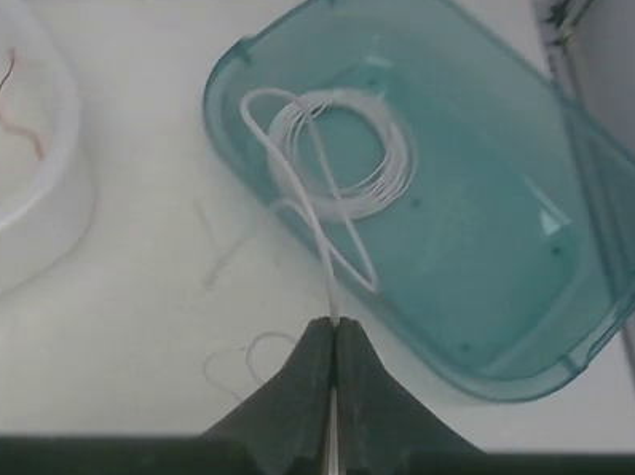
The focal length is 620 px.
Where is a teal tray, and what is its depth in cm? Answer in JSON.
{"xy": [516, 259], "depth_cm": 55.6}
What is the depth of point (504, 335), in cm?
53.1
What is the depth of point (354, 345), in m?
0.12
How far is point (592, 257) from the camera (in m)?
0.56
